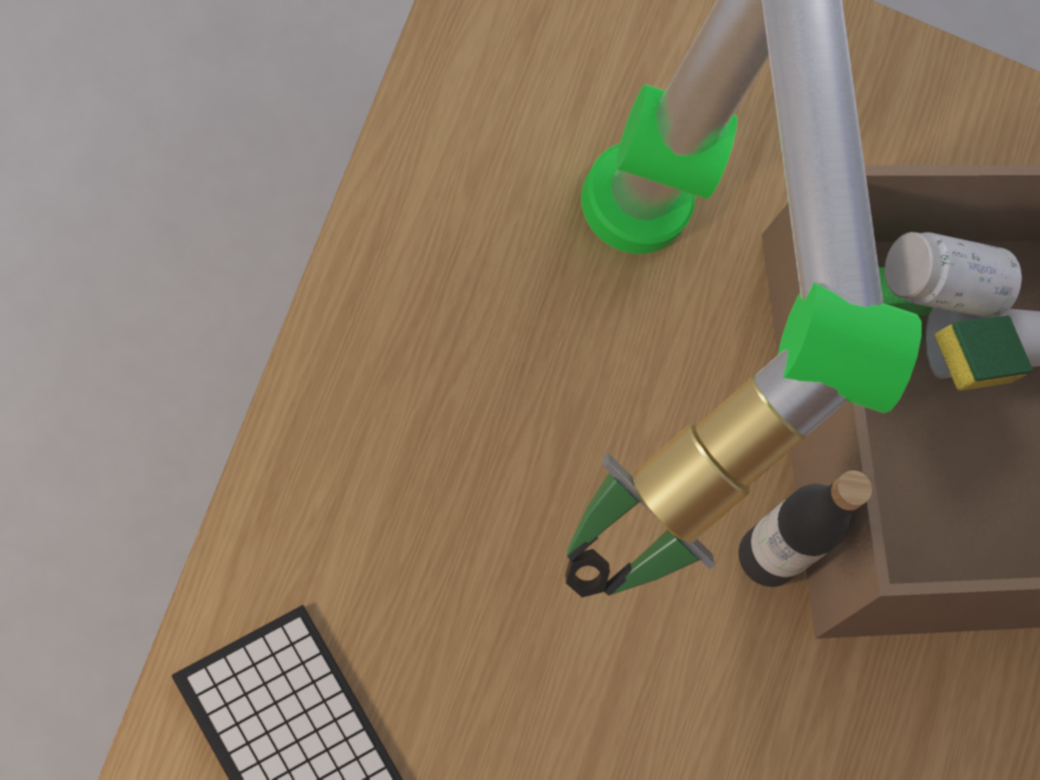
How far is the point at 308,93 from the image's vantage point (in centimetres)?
300.3

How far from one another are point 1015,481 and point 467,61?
66.3 centimetres

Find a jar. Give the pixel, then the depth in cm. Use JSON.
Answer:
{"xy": [953, 274], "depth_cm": 223.5}

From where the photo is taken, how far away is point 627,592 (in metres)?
2.233

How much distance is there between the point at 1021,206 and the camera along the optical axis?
2343 millimetres

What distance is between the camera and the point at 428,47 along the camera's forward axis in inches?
92.97

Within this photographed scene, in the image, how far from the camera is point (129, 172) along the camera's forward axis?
9.580 feet

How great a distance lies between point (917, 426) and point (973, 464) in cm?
6.5

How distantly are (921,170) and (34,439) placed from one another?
1104 millimetres

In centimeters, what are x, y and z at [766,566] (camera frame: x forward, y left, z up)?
(222.0, -22.3, -16.0)

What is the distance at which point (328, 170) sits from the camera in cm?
297.7

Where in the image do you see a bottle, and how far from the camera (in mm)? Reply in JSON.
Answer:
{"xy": [802, 529], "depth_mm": 2127}

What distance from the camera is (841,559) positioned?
219.0 centimetres

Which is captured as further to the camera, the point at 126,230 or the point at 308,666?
the point at 126,230

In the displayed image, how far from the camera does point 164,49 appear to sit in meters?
2.979

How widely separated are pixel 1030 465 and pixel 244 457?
757 mm

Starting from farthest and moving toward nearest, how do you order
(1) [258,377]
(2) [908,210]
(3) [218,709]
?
(1) [258,377]
(2) [908,210]
(3) [218,709]

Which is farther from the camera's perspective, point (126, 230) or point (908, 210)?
point (126, 230)

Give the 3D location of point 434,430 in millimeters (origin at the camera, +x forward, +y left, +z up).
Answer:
(2241, 78, -37)
